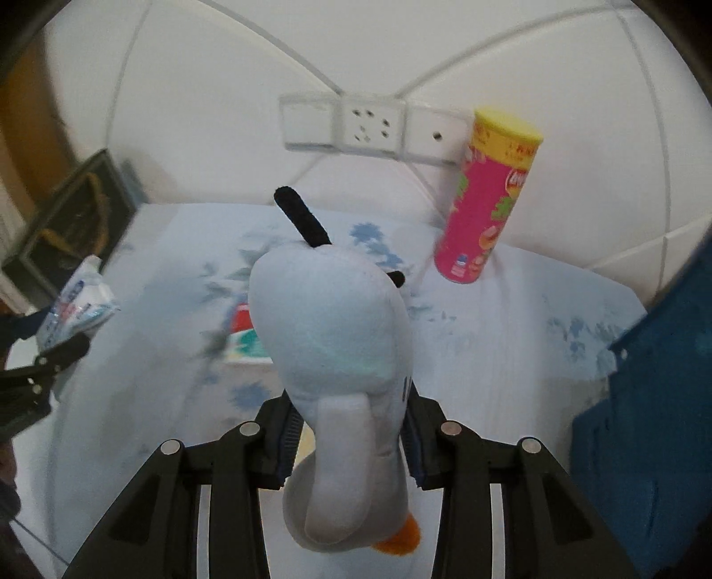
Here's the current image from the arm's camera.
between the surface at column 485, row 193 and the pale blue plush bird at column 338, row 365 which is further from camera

the surface at column 485, row 193

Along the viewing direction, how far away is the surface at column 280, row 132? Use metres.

about 0.321 metres

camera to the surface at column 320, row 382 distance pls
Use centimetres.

about 8.0 centimetres

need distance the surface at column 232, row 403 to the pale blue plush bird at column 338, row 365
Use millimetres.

about 209 millimetres

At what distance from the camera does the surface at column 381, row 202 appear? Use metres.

about 0.389 metres

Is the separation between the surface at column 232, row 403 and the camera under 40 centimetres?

yes

